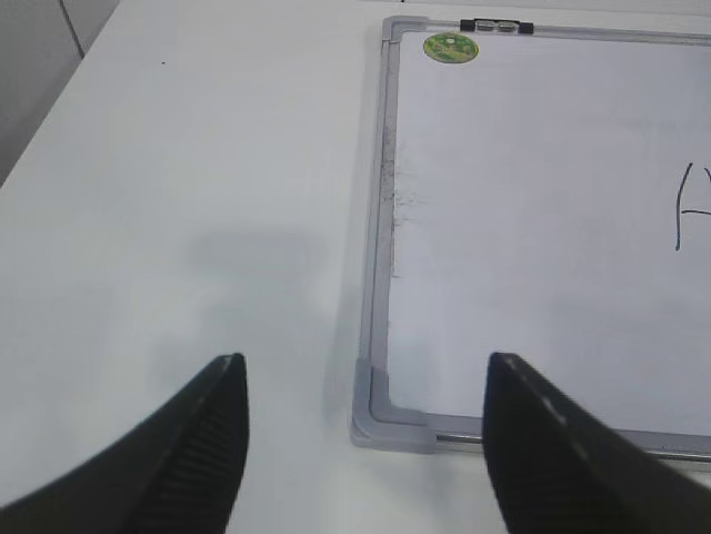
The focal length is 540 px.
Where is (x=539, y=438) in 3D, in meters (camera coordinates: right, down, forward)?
(0.029, 0.030, 0.089)

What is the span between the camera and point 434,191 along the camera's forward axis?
0.41 m

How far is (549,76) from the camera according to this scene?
494 mm

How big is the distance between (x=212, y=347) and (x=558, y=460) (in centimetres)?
27.6

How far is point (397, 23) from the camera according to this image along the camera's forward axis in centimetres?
54.7

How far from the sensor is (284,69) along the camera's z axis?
502mm

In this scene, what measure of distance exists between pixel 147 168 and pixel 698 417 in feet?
1.31

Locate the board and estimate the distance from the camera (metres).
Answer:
[533, 245], 0.378 metres

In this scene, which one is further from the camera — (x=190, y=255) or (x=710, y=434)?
(x=190, y=255)

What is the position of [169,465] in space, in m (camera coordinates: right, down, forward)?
(-0.026, 0.030, 0.077)

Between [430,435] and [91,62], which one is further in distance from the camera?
[91,62]

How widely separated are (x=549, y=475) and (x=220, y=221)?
337 millimetres

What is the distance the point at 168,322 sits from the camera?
13.44 inches

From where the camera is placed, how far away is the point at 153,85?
1.596 feet

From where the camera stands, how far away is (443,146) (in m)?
0.44

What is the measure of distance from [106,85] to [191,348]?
0.935 feet

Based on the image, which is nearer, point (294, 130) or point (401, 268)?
point (401, 268)

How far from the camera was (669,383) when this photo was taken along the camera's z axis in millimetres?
317
